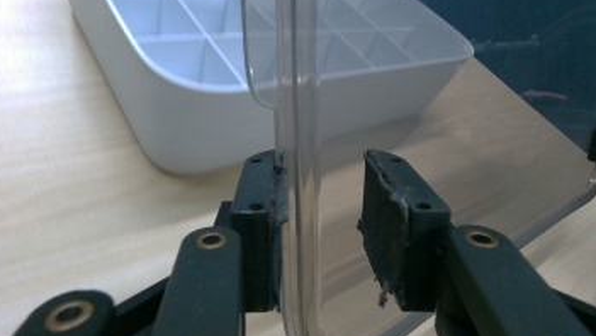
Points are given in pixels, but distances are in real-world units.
[INFO] Distance (the spot at pixel (x=337, y=38), the spot at pixel (x=267, y=289)): 9 centimeters.
[INFO] estimated depth of the spot at pixel (x=267, y=289): 8 centimeters.
[INFO] distance the spot at pixel (x=75, y=206) to the spot at pixel (x=114, y=243): 3 centimeters.
